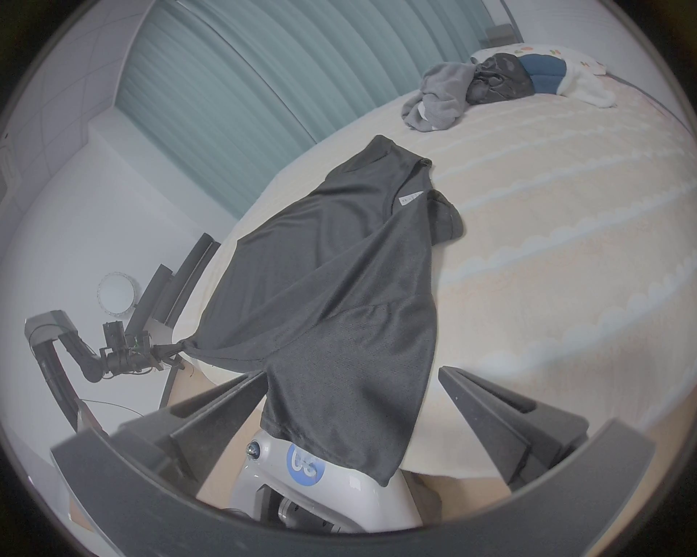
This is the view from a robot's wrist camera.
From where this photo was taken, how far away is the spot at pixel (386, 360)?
approximately 12.9 centimetres
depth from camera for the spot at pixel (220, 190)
approximately 202.7 centimetres
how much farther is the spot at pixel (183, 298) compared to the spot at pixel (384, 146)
approximately 126.3 centimetres
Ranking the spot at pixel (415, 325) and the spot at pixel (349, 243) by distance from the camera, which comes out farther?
the spot at pixel (349, 243)
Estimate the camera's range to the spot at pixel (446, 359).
approximately 11.2 centimetres
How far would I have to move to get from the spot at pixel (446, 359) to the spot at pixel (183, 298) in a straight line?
approximately 234.9 centimetres
